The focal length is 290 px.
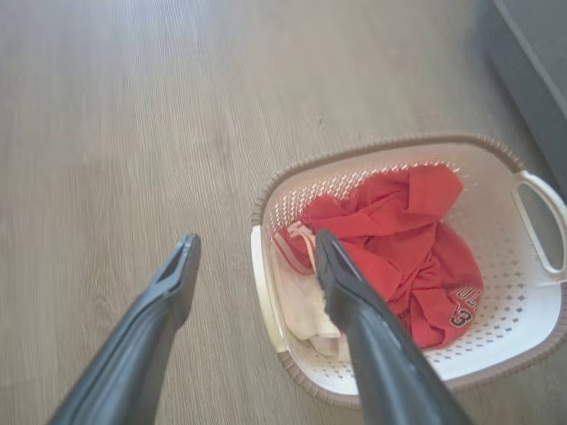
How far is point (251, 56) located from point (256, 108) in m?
0.112

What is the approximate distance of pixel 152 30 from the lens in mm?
531

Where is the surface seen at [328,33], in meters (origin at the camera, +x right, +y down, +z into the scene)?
(0.084, -0.340, 0.537)

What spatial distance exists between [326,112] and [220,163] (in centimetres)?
20.0

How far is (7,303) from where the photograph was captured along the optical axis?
400 millimetres

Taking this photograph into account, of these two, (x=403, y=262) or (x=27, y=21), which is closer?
(x=403, y=262)

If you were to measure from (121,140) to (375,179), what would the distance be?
0.413 metres

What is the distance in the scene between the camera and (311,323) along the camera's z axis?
1.132ft

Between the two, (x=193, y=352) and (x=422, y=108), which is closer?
(x=193, y=352)

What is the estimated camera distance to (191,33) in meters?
0.531

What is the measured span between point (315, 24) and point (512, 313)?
0.551m

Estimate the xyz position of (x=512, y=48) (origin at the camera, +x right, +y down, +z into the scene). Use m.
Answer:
(0.331, -0.238, 0.415)

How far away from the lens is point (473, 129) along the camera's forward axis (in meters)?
0.492

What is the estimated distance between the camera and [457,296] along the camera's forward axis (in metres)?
0.369

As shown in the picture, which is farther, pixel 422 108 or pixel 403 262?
pixel 422 108

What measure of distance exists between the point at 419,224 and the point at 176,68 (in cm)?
48.1

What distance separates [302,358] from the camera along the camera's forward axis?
30.6 centimetres

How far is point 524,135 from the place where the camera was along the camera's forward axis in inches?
19.25

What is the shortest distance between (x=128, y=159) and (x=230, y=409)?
15.86 inches

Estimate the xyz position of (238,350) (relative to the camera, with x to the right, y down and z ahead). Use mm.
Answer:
(-62, 186, 392)

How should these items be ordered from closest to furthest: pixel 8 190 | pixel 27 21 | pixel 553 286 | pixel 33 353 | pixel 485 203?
1. pixel 553 286
2. pixel 485 203
3. pixel 33 353
4. pixel 8 190
5. pixel 27 21

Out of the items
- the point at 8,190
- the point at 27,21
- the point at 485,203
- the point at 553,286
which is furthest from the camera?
the point at 27,21

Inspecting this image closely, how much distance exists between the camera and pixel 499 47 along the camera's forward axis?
1.431 ft
